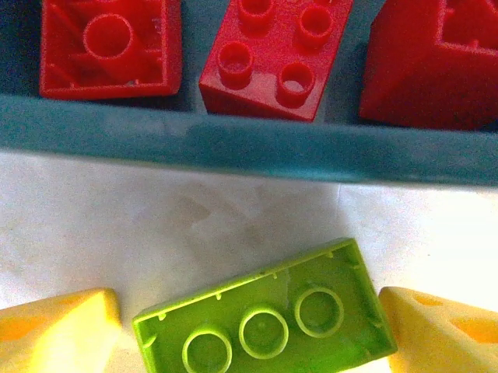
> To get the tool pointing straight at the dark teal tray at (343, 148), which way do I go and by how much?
Right by 0.9 cm, then up by 6.2 cm
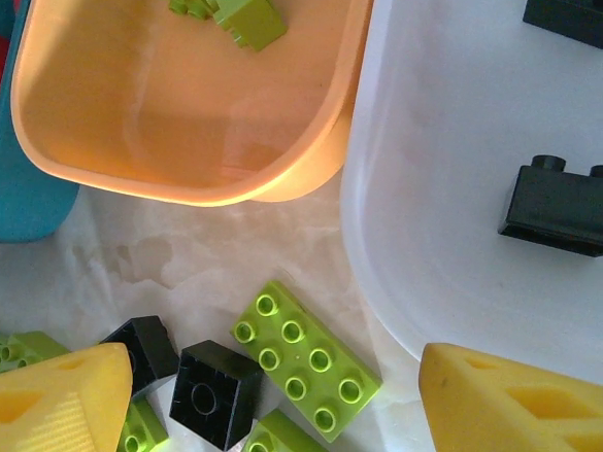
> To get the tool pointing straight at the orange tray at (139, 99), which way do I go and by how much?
Left by 7.8 cm, then up by 2.9 cm
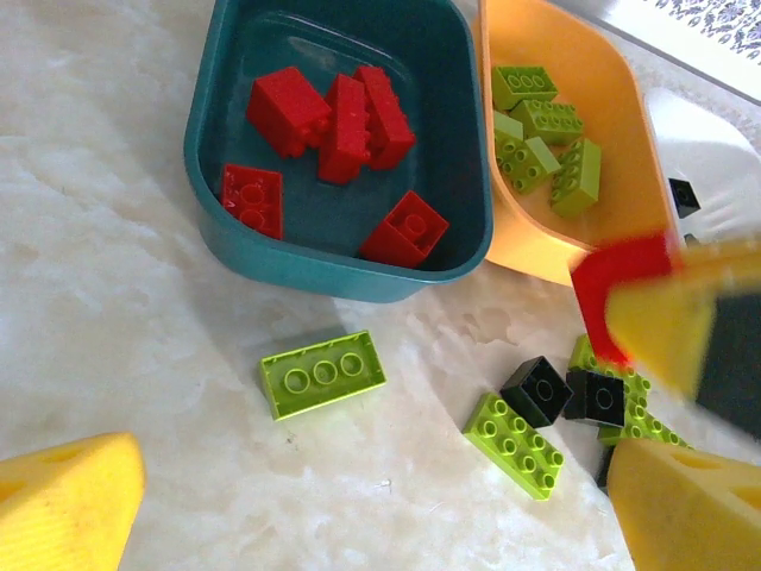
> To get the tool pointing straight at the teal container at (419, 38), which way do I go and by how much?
Right by 3.2 cm, then up by 8.8 cm
